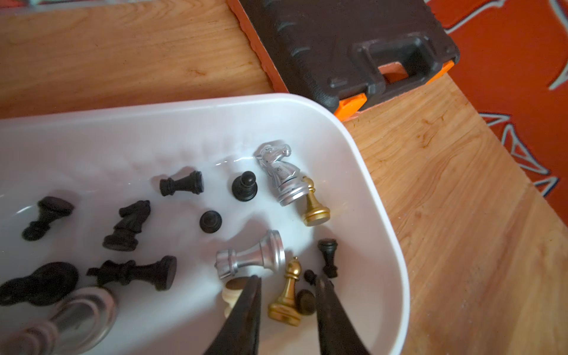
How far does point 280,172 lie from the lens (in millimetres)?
164

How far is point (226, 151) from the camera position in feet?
0.533

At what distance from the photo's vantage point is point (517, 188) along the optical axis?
31.8 cm

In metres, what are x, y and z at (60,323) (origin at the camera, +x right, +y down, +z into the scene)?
(-0.107, 0.067, 0.094)

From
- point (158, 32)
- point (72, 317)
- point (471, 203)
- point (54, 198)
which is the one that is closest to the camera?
point (72, 317)

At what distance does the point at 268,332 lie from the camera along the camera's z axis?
0.145 m

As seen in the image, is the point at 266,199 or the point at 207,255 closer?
the point at 207,255

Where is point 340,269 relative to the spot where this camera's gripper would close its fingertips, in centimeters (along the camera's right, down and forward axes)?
(4.4, 2.6, 7.0)

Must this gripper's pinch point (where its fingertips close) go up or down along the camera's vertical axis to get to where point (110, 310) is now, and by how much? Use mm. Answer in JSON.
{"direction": "down", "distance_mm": 23}

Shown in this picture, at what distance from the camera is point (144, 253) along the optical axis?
5.25 inches

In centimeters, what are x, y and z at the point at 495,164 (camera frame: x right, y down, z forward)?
(33.5, -1.0, 32.0)

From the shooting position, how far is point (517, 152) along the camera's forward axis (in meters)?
0.399

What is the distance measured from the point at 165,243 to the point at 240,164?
0.254 feet

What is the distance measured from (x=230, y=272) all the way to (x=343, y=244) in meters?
0.091

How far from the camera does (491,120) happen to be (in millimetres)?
407

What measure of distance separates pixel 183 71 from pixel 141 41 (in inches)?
1.74

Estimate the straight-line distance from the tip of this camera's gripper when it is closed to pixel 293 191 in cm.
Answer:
7.1

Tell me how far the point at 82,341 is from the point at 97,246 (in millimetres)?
47

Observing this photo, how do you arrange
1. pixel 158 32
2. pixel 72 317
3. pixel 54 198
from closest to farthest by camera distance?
pixel 72 317
pixel 54 198
pixel 158 32

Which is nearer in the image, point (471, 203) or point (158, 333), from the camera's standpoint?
point (158, 333)

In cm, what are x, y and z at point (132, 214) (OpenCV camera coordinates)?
(-10.3, 2.6, 13.2)

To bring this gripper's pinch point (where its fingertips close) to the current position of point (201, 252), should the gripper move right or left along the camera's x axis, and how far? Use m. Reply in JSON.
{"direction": "left", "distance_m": 0.063}

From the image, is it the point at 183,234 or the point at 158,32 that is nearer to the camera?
the point at 183,234

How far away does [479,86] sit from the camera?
1.307 ft

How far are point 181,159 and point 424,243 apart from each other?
257mm

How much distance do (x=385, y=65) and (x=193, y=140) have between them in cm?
24.6

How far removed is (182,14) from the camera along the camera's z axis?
0.209 metres
